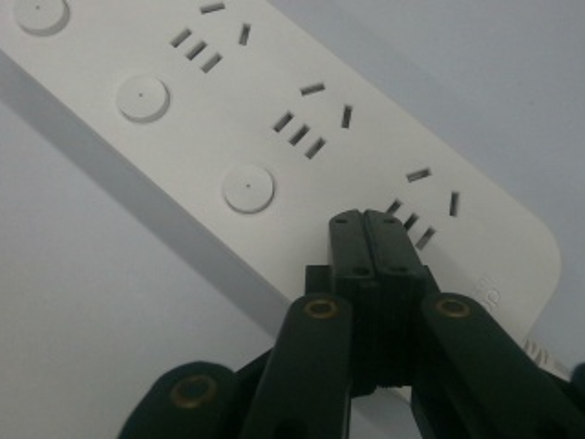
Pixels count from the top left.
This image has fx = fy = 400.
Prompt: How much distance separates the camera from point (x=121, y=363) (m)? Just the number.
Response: 0.134

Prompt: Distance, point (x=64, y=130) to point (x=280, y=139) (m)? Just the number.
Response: 0.087

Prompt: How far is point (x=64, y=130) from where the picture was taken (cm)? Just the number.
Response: 15.1

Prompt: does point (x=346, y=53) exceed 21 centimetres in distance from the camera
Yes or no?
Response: no

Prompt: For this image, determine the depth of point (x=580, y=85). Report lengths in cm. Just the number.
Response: 16.1

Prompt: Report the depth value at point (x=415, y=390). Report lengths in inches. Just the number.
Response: 3.0

